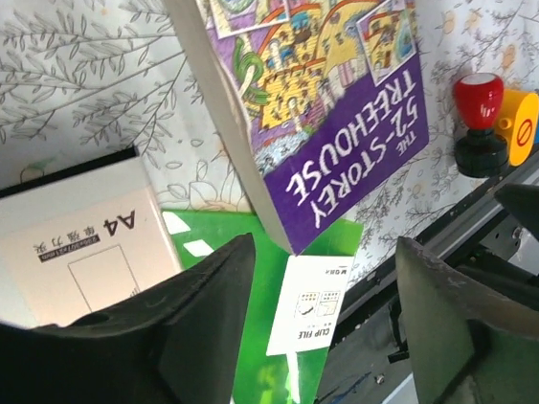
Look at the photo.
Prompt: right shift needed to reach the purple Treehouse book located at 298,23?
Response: No.

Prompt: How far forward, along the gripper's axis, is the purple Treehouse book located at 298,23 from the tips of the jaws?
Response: Approx. 3.9 inches.

